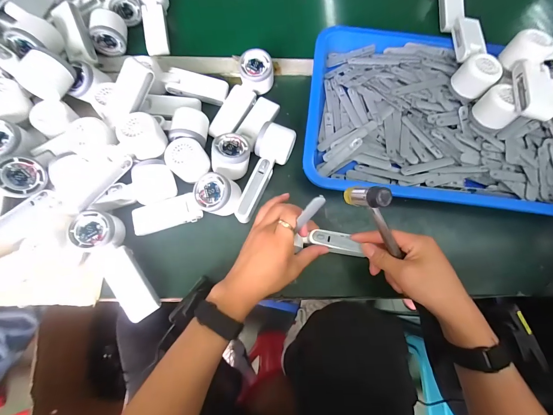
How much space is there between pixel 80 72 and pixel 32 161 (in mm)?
169

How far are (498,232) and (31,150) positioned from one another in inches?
28.59

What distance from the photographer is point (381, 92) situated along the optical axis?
488mm

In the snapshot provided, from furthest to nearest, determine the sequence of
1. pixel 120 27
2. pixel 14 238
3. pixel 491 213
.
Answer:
pixel 120 27
pixel 491 213
pixel 14 238

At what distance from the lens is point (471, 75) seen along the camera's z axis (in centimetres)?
43.3

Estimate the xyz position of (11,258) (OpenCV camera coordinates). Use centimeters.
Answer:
(-37.1, 7.1, 37.6)

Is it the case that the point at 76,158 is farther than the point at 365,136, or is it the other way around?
the point at 365,136

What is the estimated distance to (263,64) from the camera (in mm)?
464

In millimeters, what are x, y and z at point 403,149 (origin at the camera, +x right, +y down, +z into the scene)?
(216, -98, 457)

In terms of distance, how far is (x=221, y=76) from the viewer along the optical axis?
0.511 metres

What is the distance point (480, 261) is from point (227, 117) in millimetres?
483

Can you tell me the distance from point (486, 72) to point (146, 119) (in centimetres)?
53.0

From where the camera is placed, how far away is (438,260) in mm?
324

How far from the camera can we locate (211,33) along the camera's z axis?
61.5 cm

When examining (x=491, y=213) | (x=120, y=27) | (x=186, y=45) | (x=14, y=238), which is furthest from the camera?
(x=186, y=45)

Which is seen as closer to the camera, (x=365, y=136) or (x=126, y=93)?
(x=126, y=93)

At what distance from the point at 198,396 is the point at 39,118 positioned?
46.6 centimetres

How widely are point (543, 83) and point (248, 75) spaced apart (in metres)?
0.454

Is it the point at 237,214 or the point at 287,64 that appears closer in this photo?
the point at 237,214

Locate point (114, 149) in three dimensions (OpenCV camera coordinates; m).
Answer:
(-0.235, -0.084, 0.389)

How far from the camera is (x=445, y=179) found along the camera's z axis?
0.446 meters

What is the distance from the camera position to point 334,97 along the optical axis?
497 mm

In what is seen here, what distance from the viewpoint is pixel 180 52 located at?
56.1 cm
